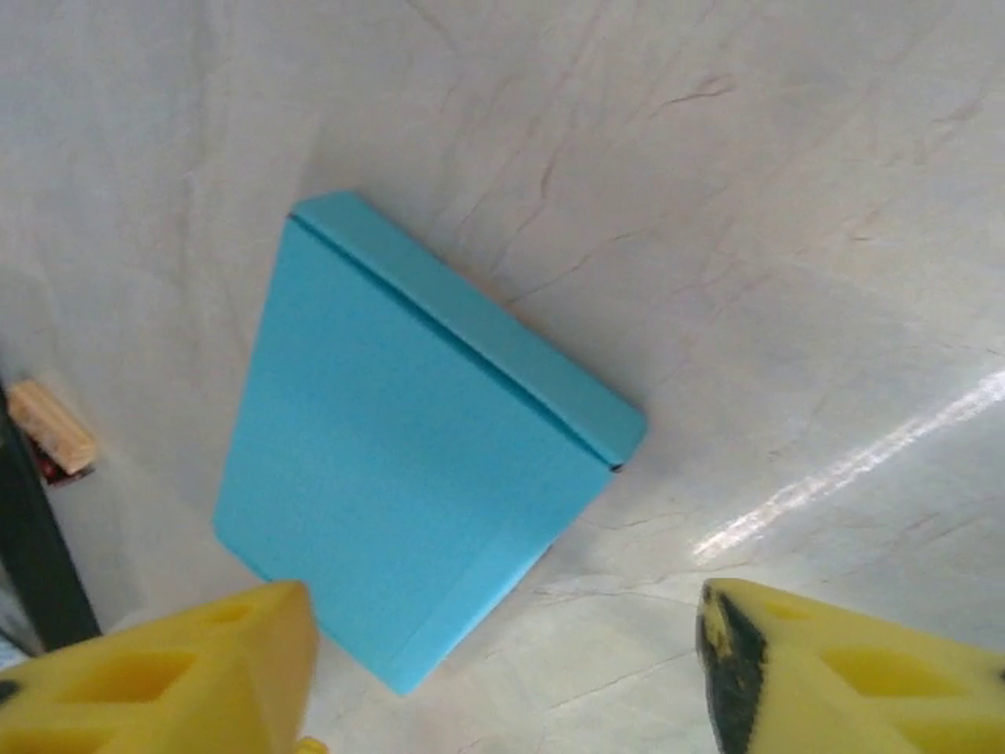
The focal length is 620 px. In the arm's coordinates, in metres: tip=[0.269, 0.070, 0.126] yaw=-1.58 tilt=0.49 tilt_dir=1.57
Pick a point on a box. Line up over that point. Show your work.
Box: at (416, 503)
Spot straight below the gripper: (686, 341)
Gap right in the image ≈ -0.080 m
Gap up in the image ≈ -0.066 m
Image right, in the arm's axes = (cos(yaw), sin(yaw)) = (cos(-1.58), sin(-1.58)) = (-0.009, -1.000)
Image up, in the arm's axes = (-sin(yaw), cos(yaw)) = (1.000, -0.009)
Move = gap right × image right + gap up × image up = -0.080 × (-0.009, -1.000) + (-0.066) × (1.000, -0.009) = (-0.065, 0.081) m
Goal = tip + move = (0.269, 0.070) + (-0.065, 0.081) = (0.204, 0.151) m
Length of the move = √((-0.065)² + 0.081²) = 0.104 m
Lined up to begin with (within 0.02 m)? 0.104 ≥ 0.02, so no
